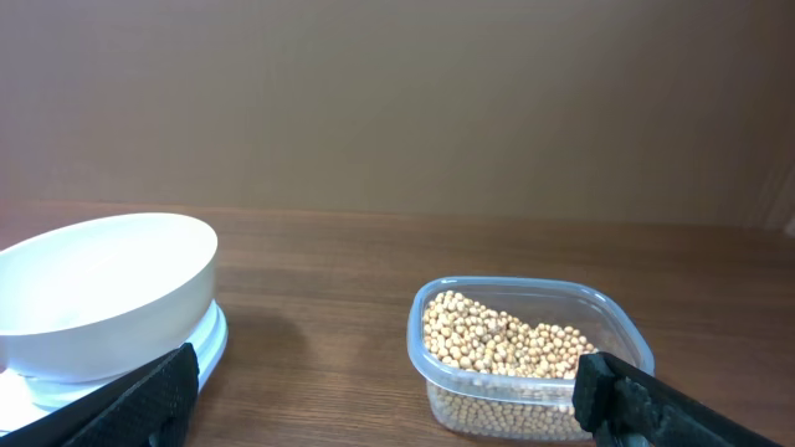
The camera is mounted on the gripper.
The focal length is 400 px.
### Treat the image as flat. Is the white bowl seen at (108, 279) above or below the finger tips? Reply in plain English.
In the image, the white bowl seen at (108, 279) is above the finger tips.

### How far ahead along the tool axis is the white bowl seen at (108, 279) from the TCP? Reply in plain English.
The remaining forward travel before the fingers are even with the white bowl seen at (108, 279) is 234 millimetres.

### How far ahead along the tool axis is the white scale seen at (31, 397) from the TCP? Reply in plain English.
The remaining forward travel before the fingers are even with the white scale seen at (31, 397) is 126 millimetres.

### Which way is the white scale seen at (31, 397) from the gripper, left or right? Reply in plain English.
In this image, the white scale seen at (31, 397) sits on the gripper's left.

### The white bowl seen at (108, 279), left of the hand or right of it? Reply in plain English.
The lateral correction needed for the white bowl seen at (108, 279) is to the left.

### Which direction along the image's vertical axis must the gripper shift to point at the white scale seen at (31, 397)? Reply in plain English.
To face the white scale seen at (31, 397) head-on, the arm should shift in its camera frame down.

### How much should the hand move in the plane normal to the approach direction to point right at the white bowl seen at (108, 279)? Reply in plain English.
To line the gripper up with the white bowl seen at (108, 279) in its own frame, it should move 260 millimetres left and 127 millimetres down.

